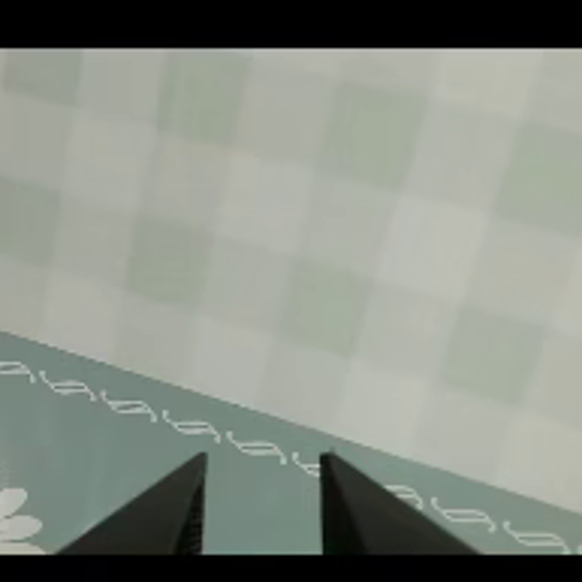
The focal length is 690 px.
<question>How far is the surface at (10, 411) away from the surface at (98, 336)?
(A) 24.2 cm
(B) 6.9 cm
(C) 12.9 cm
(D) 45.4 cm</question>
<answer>(B) 6.9 cm</answer>
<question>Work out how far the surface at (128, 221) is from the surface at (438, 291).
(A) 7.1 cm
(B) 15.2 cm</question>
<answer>(B) 15.2 cm</answer>
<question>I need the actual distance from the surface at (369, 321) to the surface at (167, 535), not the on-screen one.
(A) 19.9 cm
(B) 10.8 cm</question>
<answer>(A) 19.9 cm</answer>
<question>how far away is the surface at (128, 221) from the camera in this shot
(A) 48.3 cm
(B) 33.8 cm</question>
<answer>(B) 33.8 cm</answer>
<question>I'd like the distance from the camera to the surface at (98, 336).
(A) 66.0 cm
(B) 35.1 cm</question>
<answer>(B) 35.1 cm</answer>
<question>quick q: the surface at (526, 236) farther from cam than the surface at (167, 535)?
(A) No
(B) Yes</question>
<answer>(B) Yes</answer>
